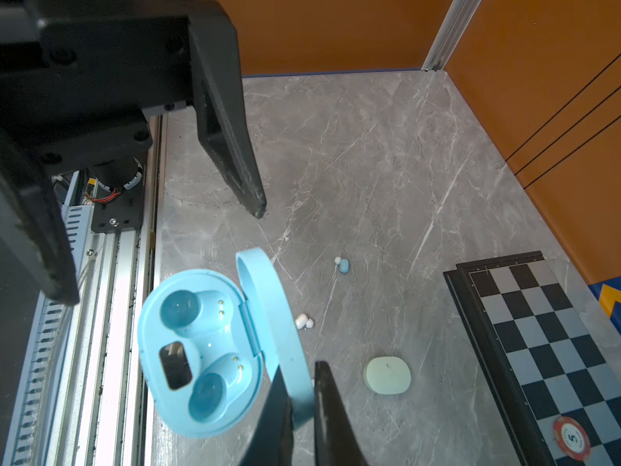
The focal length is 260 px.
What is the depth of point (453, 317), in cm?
40.6
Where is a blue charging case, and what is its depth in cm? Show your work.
Pixel: (228, 326)
Opposite edges: (192, 269), (242, 417)
Size in the image = √((242 - 192)² + (417 - 269)²) = 156 px
Actual size ≈ 5.8 cm
Depth = focal length × actual size / size in the image = 260 × 5.8 / 156 = 9.7 cm
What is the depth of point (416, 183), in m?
0.520
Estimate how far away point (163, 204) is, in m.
0.444
